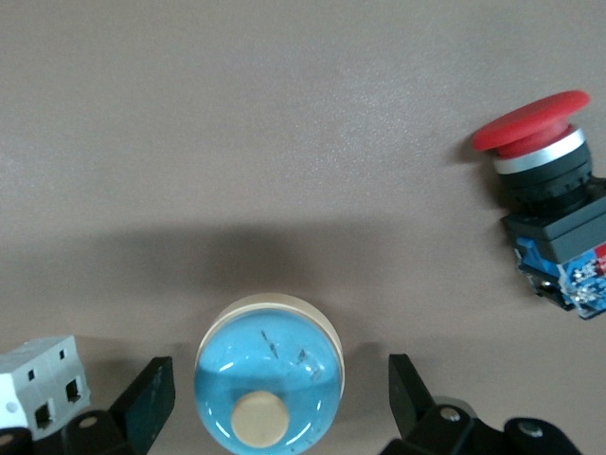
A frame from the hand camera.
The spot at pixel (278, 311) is 0.6 inches above the tabletop.
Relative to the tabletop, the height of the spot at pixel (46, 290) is 0.0 inches.
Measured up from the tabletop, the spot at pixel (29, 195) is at 0.0 inches.
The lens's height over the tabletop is 6.2 inches.
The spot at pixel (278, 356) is 1.2 inches above the tabletop.
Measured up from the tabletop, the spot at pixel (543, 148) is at 1.2 inches.
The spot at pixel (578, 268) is 1.1 inches above the tabletop.
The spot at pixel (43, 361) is 0.7 inches above the tabletop.
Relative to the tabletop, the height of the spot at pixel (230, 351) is 1.1 inches.
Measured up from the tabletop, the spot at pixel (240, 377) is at 1.3 inches.
